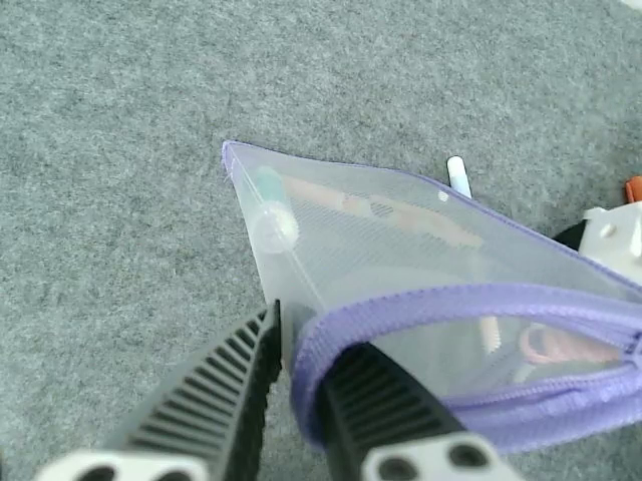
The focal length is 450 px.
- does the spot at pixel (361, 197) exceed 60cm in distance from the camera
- No
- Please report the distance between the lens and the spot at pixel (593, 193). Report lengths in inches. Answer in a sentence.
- The camera sees the spot at pixel (593, 193) at a depth of 14.0in.
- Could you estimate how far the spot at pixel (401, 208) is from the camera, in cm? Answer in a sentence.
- The camera sees the spot at pixel (401, 208) at a depth of 27.3cm.
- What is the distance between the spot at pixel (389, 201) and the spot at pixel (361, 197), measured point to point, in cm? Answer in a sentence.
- distance from the spot at pixel (389, 201) to the spot at pixel (361, 197) is roughly 1.9cm
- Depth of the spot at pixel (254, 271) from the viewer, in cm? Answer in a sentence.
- From where the picture was taken, the spot at pixel (254, 271) is about 27.9cm away.
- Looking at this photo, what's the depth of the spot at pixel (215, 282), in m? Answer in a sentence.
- From the lens, the spot at pixel (215, 282) is about 0.272m away.
